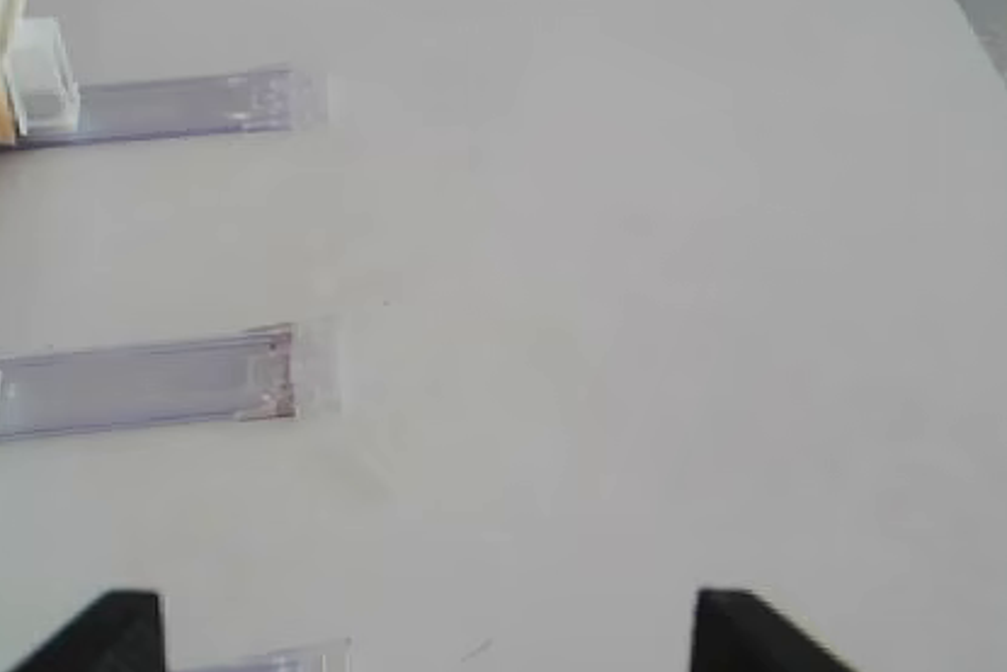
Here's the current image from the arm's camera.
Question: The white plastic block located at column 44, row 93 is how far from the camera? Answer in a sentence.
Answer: In camera coordinates, the white plastic block located at column 44, row 93 has a depth of 47.7 cm.

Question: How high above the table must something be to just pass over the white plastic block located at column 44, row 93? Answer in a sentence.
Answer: The top of the white plastic block located at column 44, row 93 is 4.4 cm above the table.

